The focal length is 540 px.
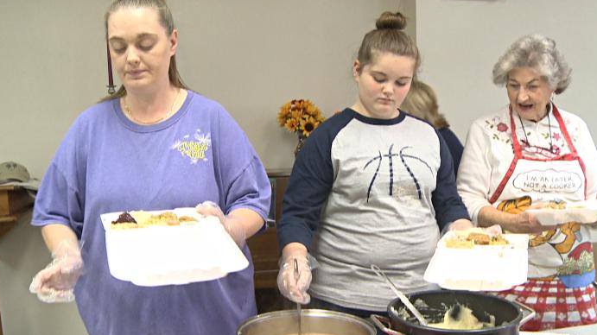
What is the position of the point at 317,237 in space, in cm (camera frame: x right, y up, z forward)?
(6, -23, 173)

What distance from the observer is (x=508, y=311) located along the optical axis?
46.1 inches

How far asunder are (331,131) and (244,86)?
2198 millimetres

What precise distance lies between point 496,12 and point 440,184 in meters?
2.34

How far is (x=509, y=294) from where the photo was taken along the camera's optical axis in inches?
74.5

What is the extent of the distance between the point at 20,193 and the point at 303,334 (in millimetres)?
2656

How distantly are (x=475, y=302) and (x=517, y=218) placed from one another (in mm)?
591

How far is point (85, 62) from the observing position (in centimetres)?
364

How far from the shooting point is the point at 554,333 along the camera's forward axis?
1452 millimetres

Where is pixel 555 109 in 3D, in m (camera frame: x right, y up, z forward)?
(0.96, 0.22, 2.00)

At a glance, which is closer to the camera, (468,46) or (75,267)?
(75,267)

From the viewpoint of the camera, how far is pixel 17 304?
12.0 ft

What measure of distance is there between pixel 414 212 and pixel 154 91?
33.1 inches

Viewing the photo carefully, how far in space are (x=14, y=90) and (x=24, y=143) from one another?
0.35m

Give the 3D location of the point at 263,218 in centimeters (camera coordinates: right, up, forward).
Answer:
(-9, -14, 147)

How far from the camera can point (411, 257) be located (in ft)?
5.37

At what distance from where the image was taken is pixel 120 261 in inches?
42.5

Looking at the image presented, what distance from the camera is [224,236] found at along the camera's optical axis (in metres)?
1.19

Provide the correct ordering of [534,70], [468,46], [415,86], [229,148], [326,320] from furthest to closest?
1. [468,46]
2. [415,86]
3. [534,70]
4. [229,148]
5. [326,320]

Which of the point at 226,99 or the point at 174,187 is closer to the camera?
the point at 174,187

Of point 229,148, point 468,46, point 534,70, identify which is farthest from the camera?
point 468,46

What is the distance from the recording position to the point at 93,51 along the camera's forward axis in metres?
3.64

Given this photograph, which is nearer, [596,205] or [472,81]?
[596,205]
